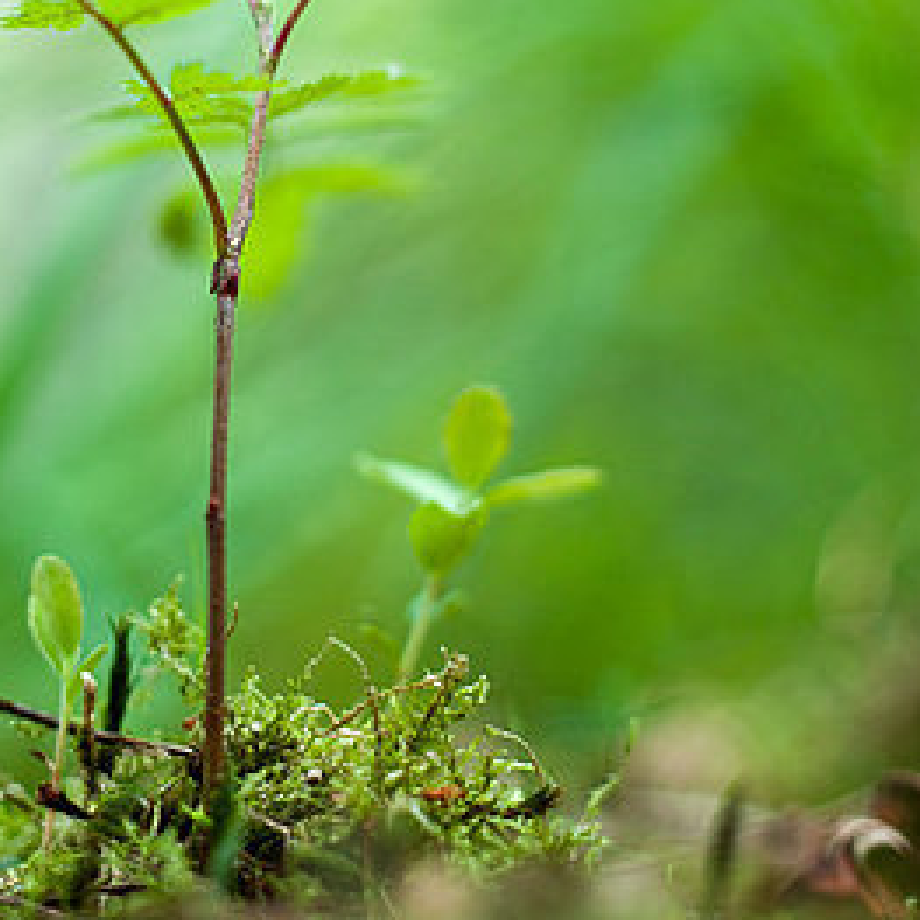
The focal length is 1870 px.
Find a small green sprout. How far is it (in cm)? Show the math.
Position in the image: (463, 501)
Endpoints: (400, 680), (508, 407)
Size in pixels = √((508 - 400)² + (680 - 407)²) = 294 px
Real size ≈ 3.3 cm
Distance from the camera = focal length · real size / size in pixels = 1870 · 3.3 / 294 = 21.0 cm
